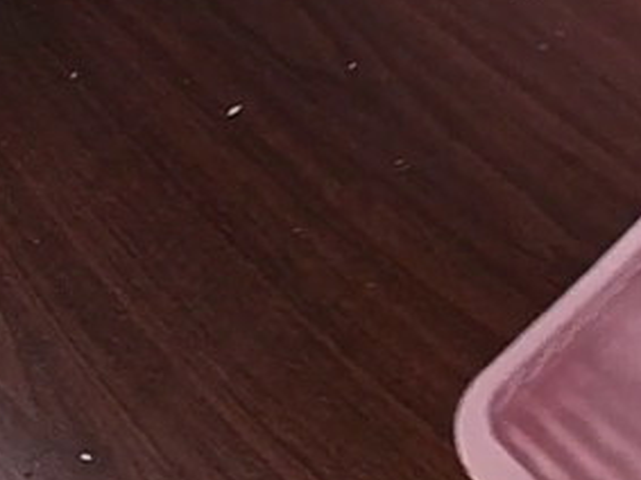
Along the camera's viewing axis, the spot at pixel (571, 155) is 29.8 cm out.
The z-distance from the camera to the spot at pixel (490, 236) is 28.9 cm.
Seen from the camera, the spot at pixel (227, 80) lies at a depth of 32.3 cm.
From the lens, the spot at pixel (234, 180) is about 30.6 cm away.
